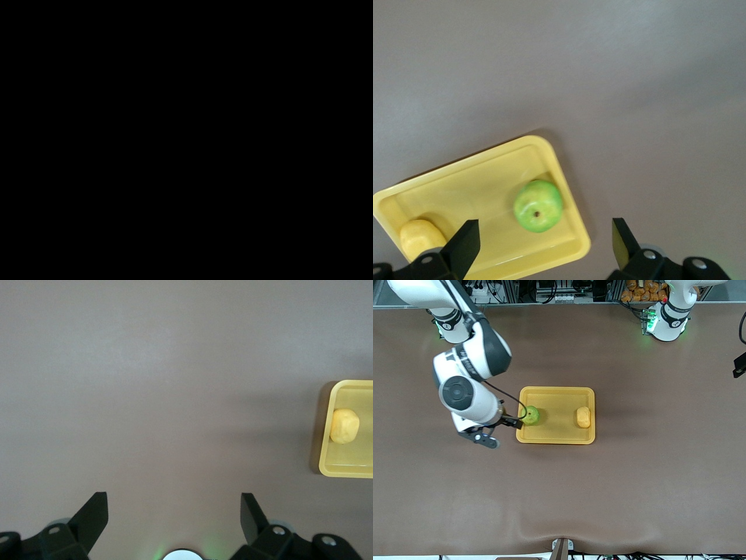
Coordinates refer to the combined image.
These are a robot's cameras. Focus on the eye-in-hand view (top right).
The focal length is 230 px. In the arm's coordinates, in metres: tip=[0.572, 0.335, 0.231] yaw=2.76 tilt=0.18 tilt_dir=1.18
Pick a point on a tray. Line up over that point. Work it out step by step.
Tray: pixel (473, 187)
Going straight down, the gripper lands at: (552, 136)
Error right in the image ≈ -0.146 m
Error up in the image ≈ -0.090 m
Image right, in the arm's axes = (cos(yaw), sin(yaw)) = (cos(2.76), sin(2.76)) = (-0.928, 0.372)
Image up, in the arm's axes = (-sin(yaw), cos(yaw)) = (-0.372, -0.928)
Move = error right · image right + error up · image up = -0.146 · (-0.928, 0.372) + (-0.090) · (-0.372, -0.928) = (0.169, 0.029) m
Target = tip + move = (0.572, 0.335) + (0.169, 0.029) = (0.741, 0.364) m
Length of the move = √(0.169² + 0.029²) = 0.171 m
Already lined up (within 0.02 m)? 0.171 ≥ 0.02, so no
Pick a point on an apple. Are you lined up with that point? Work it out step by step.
Apple: pixel (538, 205)
Going straight down, the gripper lands at: (552, 136)
Error right in the image ≈ -0.024 m
Error up in the image ≈ -0.091 m
Image right, in the arm's axes = (cos(yaw), sin(yaw)) = (cos(2.76), sin(2.76)) = (-0.928, 0.372)
Image up, in the arm's axes = (-sin(yaw), cos(yaw)) = (-0.372, -0.928)
Move = error right · image right + error up · image up = -0.024 · (-0.928, 0.372) + (-0.091) · (-0.372, -0.928) = (0.056, 0.076) m
Target = tip + move = (0.572, 0.335) + (0.056, 0.076) = (0.628, 0.411) m
Length of the move = √(0.056² + 0.076²) = 0.094 m
Lined up (within 0.02 m)? 0.094 ≥ 0.02, so no
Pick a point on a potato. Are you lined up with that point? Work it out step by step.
Potato: pixel (419, 236)
Going straight down, the gripper lands at: (552, 136)
Error right in the image ≈ -0.231 m
Error up in the image ≈ -0.161 m
Image right, in the arm's axes = (cos(yaw), sin(yaw)) = (cos(2.76), sin(2.76)) = (-0.928, 0.372)
Image up, in the arm's axes = (-sin(yaw), cos(yaw)) = (-0.372, -0.928)
Move = error right · image right + error up · image up = -0.231 · (-0.928, 0.372) + (-0.161) · (-0.372, -0.928) = (0.274, 0.063) m
Target = tip + move = (0.572, 0.335) + (0.274, 0.063) = (0.846, 0.398) m
Length of the move = √(0.274² + 0.063²) = 0.281 m
Lined up (within 0.02 m)? 0.281 ≥ 0.02, so no
